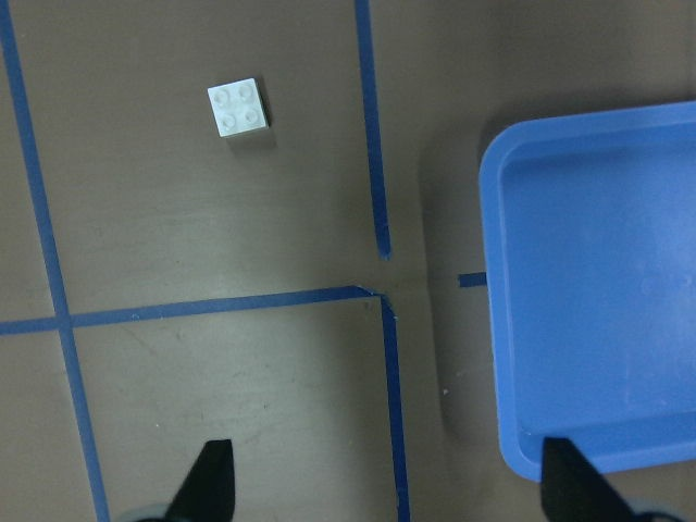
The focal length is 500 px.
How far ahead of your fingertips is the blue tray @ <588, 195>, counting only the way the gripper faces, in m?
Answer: Close to 0.180 m.
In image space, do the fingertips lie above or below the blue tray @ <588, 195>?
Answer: In the picture, the fingertips are below the blue tray @ <588, 195>.
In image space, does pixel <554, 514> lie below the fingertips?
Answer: Yes.
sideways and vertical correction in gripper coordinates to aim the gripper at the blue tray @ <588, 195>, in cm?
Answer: The alignment correction needed for the blue tray @ <588, 195> in the tool frame is 14.5 cm right and 8.4 cm up.
